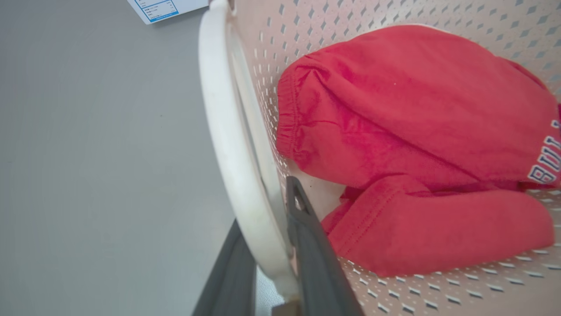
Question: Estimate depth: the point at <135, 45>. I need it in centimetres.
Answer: 28 centimetres

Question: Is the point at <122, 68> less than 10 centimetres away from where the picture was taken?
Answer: no

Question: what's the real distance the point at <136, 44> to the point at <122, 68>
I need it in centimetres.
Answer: 4 centimetres

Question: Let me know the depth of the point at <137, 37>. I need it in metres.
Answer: 0.28 metres

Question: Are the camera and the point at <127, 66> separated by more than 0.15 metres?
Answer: yes

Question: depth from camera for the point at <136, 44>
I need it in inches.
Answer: 11 inches

